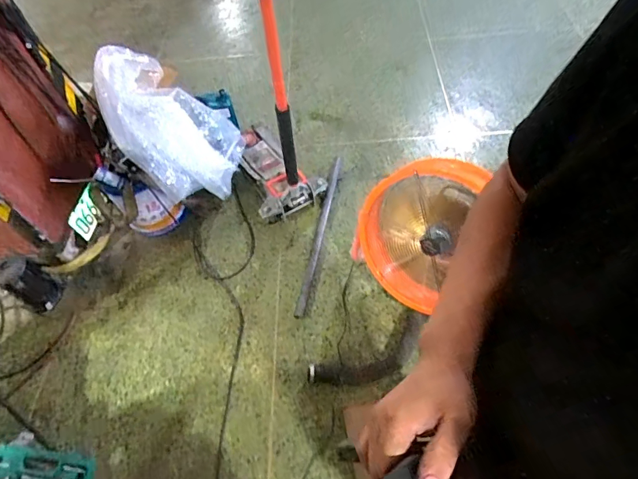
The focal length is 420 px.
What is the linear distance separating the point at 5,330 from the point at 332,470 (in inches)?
52.07

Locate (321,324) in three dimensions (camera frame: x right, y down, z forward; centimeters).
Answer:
(1.0, 31.8, 157.6)

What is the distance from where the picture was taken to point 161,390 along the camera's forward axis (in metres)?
1.48

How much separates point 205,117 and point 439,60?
58.72 inches

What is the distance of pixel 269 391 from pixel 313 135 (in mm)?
1270

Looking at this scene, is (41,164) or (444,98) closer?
(41,164)

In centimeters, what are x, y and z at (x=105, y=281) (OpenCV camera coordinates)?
(-87.6, 17.4, 172.8)

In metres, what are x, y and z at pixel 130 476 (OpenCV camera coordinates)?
(-0.590, 0.742, 1.317)

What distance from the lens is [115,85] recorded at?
1.63 meters

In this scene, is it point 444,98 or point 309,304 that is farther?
point 444,98

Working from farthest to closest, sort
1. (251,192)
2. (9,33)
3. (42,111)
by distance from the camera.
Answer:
1. (251,192)
2. (42,111)
3. (9,33)

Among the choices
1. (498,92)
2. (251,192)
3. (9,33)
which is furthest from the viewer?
(498,92)

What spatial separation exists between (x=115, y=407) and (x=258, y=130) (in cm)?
134.5

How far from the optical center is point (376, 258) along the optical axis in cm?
151.1

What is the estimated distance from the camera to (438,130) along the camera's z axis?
7.113ft

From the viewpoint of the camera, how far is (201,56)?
245.9 cm

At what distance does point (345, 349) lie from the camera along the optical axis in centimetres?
150.5

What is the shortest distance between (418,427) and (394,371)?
1.13m

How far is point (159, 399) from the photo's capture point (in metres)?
1.46

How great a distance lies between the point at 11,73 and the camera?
136.1 centimetres

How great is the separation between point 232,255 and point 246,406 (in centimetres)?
61.4

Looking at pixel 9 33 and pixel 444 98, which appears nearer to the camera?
pixel 9 33

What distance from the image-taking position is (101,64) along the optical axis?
1.58 m
